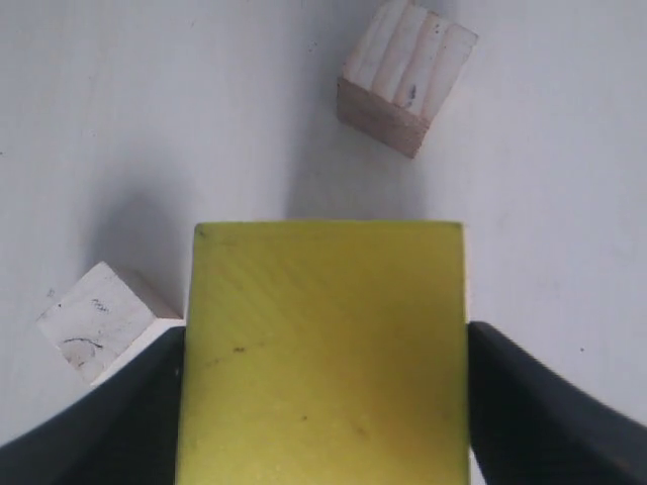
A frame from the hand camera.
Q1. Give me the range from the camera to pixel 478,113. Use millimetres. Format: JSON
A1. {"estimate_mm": 280}

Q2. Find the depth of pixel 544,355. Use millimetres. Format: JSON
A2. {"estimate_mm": 252}

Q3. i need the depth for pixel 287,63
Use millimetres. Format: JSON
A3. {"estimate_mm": 291}

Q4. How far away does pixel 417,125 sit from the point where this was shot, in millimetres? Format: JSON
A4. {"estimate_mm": 238}

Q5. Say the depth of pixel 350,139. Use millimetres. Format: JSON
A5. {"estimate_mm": 280}

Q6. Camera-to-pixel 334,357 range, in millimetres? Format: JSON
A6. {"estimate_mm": 102}

